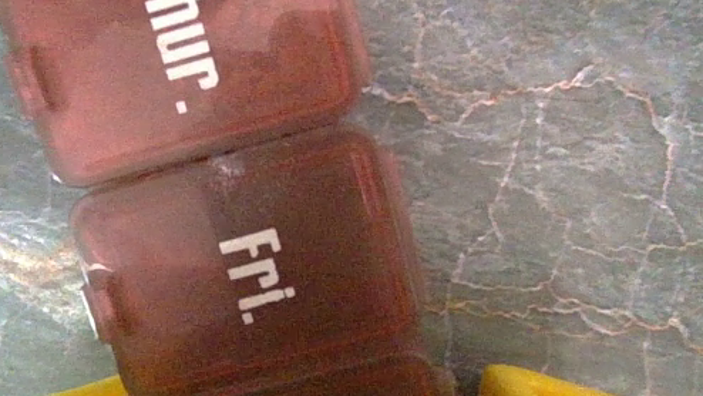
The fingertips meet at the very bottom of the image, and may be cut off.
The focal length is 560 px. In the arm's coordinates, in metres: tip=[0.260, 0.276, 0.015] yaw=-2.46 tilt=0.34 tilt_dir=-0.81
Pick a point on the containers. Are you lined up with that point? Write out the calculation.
Containers: at (228, 259)
Where the gripper would land: (329, 392)
Offset right in the image ~ -0.012 m
Offset up in the image ~ 0.029 m
Image right, in the arm's axes = (cos(yaw), sin(yaw)) = (cos(-2.46), sin(-2.46)) = (-0.777, -0.630)
Image up, in the arm's axes = (-sin(yaw), cos(yaw)) = (0.630, -0.777)
Move = offset right * image right + offset up * image up = -0.012 * (-0.777, -0.630) + 0.029 * (0.630, -0.777) = (0.028, -0.015) m
Goal = tip + move = (0.260, 0.276) + (0.028, -0.015) = (0.288, 0.261) m
Distance to move = sqrt(0.028**2 + (-0.015)**2) = 0.032 m
Lined up (within 0.02 m)? 0.032 >= 0.02, so no
